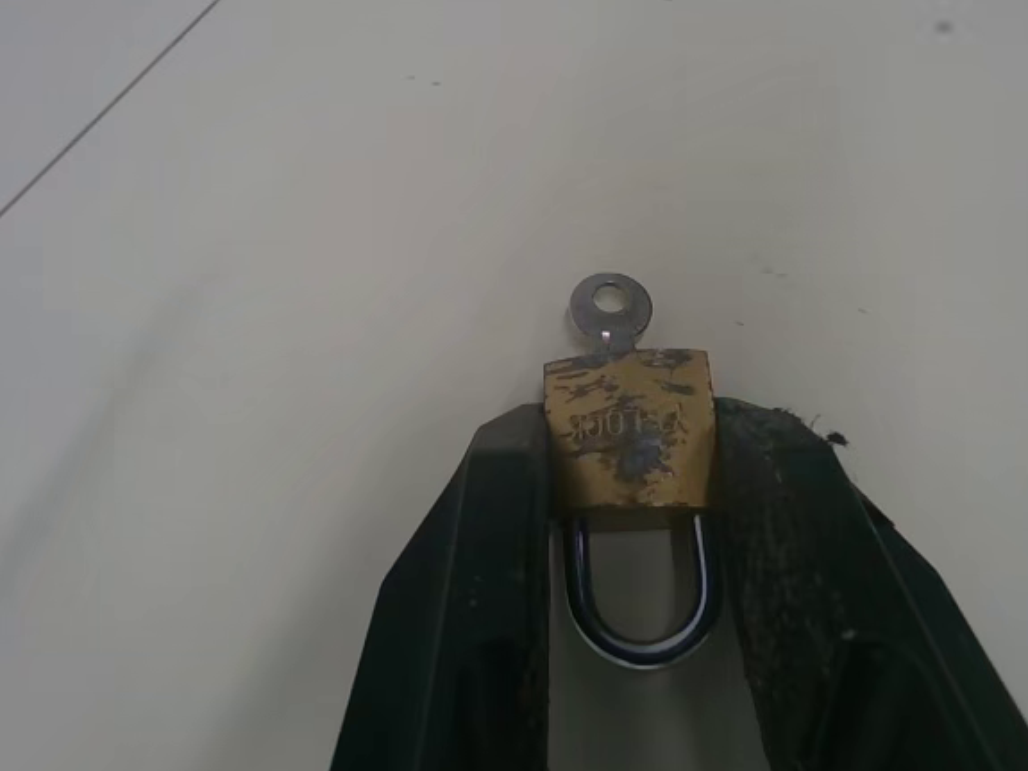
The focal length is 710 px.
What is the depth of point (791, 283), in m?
0.114
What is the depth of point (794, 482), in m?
0.071
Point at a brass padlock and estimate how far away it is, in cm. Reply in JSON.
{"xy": [626, 428], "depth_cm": 9.0}
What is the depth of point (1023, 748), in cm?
5.2
